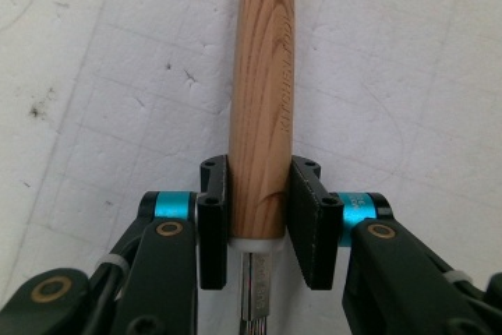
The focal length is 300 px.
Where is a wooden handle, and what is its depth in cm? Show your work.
Pixel: (260, 141)
Edges: (231, 118), (290, 120)
Span in pixels = sqrt((290 - 231)**2 + (120 - 118)**2) = 59 px
Physical span ~ 1.6 cm
Depth = focal length * physical span / span in pixels = 300 * 1.6 / 59 = 8.1 cm
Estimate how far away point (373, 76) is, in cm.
11.1
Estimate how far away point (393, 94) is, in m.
0.110
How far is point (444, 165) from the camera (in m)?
0.109
